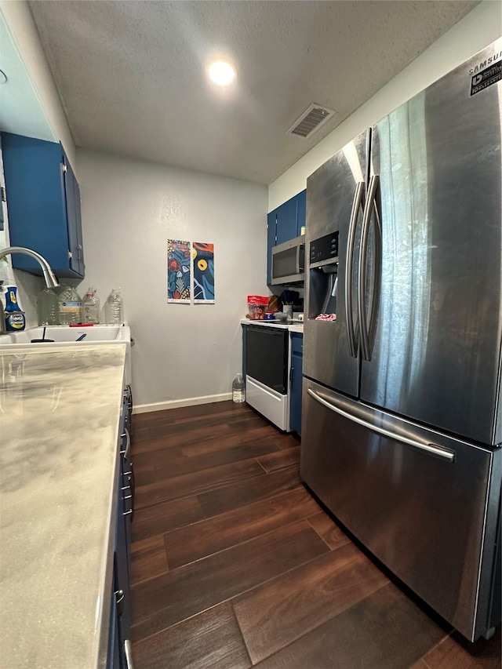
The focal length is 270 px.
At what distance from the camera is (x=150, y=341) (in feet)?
8.99

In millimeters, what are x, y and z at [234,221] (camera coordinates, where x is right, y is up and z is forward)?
(-178, 1252, 2973)

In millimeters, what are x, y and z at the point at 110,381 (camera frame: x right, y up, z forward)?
(-349, -117, 668)

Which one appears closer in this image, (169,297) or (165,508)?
(165,508)

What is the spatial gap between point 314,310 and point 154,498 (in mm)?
1404

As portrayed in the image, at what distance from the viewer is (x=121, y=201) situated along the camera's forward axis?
251cm

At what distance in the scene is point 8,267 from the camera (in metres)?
1.62

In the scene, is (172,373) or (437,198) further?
(172,373)

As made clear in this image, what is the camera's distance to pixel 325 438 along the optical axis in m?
1.37

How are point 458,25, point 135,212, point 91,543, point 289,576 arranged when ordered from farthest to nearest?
point 135,212 > point 458,25 > point 289,576 > point 91,543

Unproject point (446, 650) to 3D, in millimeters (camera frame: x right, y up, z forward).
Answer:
(626, -1011, 858)

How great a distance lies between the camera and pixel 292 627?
2.99 feet

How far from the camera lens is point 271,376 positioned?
2.40m

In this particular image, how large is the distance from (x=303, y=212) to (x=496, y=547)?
8.10 ft

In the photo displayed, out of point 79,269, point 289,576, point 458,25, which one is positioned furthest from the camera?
point 79,269

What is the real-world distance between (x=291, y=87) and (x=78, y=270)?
1.99 metres

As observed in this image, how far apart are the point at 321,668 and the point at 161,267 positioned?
2.78 metres

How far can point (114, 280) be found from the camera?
8.34 ft

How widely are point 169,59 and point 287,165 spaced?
4.77 ft

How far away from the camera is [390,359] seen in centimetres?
102

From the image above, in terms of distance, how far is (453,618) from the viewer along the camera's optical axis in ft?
2.82

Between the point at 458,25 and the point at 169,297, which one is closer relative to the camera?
the point at 458,25

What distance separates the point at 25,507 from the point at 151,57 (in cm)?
218
